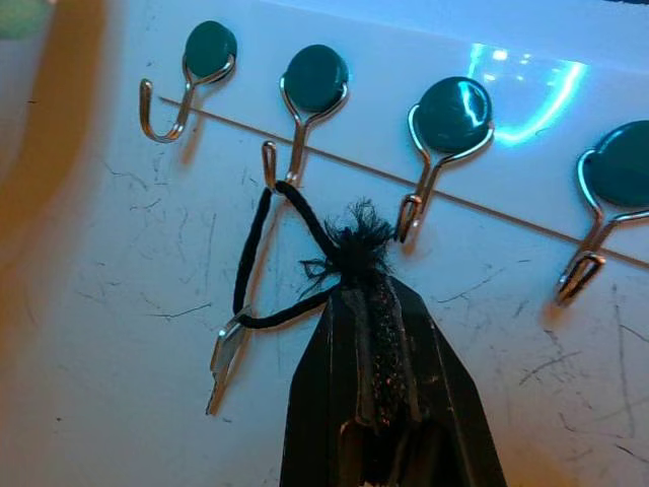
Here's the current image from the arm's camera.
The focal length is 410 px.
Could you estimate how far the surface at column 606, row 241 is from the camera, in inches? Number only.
3.8
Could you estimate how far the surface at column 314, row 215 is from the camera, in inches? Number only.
4.9
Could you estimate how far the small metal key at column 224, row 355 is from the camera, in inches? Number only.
5.4
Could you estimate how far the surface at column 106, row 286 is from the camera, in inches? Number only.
6.6
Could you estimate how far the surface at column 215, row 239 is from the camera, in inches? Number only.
5.8
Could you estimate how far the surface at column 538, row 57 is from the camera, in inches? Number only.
4.1
